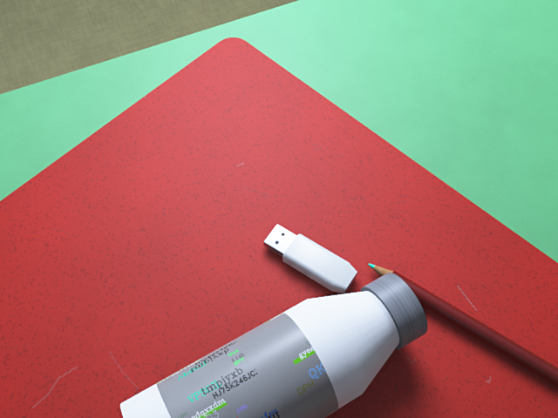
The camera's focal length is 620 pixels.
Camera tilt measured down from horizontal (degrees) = 60
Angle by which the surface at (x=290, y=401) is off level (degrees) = 38
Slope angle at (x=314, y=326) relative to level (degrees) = 15
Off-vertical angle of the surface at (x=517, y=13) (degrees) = 90
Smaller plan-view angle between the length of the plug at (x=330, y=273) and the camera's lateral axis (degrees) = 34
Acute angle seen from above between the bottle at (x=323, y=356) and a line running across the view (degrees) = 31
